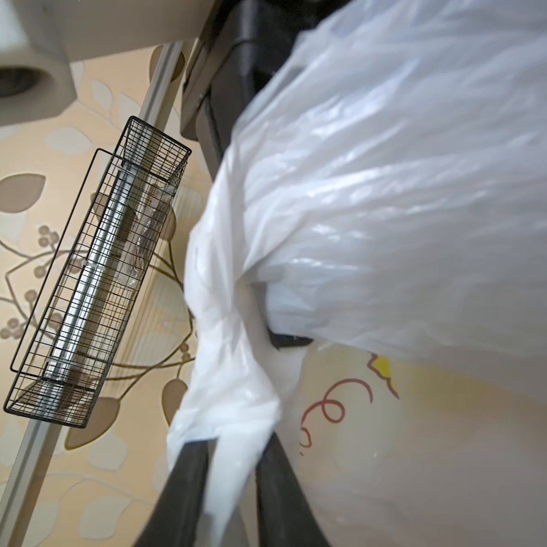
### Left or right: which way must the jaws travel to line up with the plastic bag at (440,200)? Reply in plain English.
From what I can see, right.

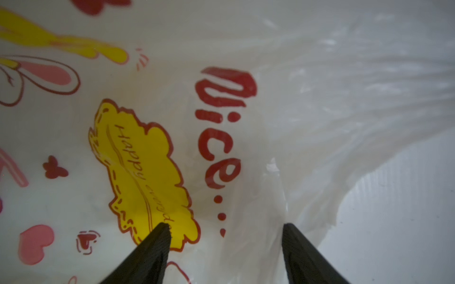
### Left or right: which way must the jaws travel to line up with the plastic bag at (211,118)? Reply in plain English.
From what I can see, left.

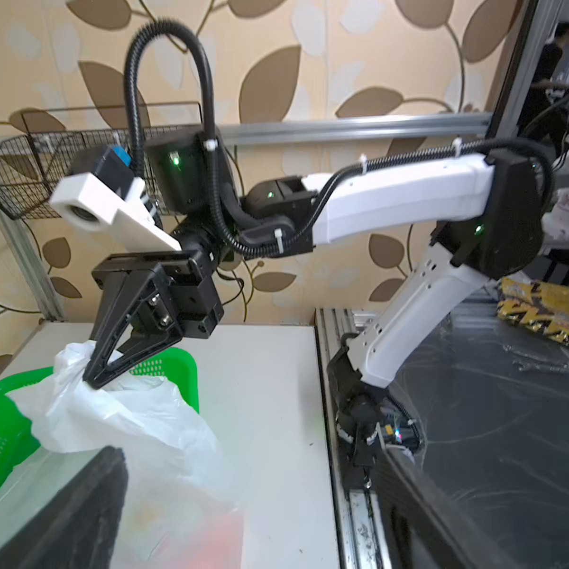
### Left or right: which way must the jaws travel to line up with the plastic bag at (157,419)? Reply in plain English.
From what I can see, left.

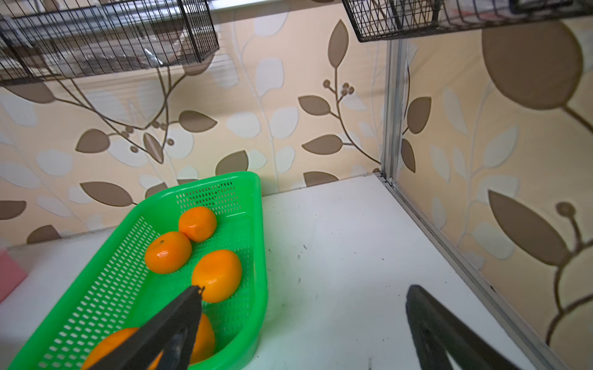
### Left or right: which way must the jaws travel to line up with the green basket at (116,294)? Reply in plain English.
From what I can see, left.

